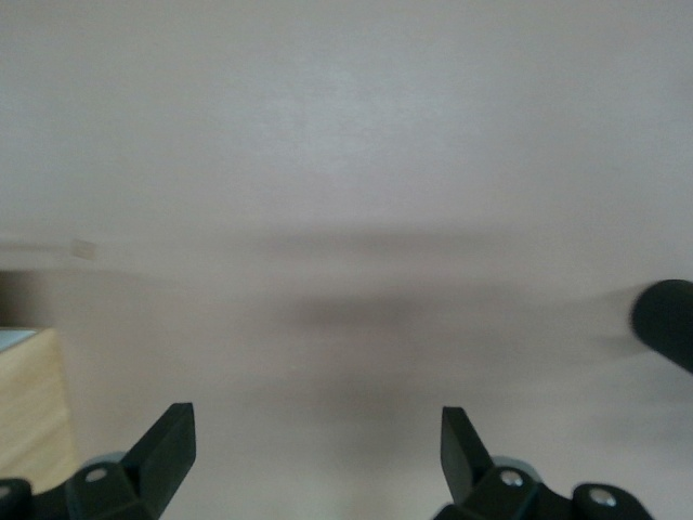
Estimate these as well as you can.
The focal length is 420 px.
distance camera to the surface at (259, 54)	47 centimetres
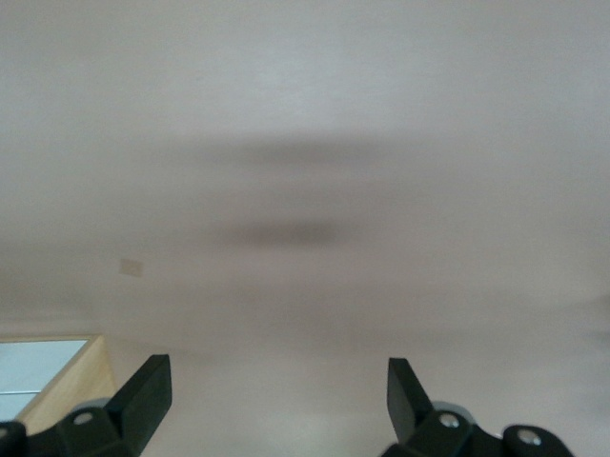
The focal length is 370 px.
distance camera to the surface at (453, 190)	47 centimetres
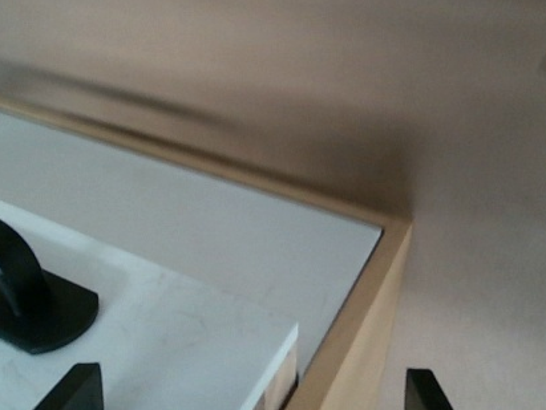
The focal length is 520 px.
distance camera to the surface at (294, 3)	24 centimetres
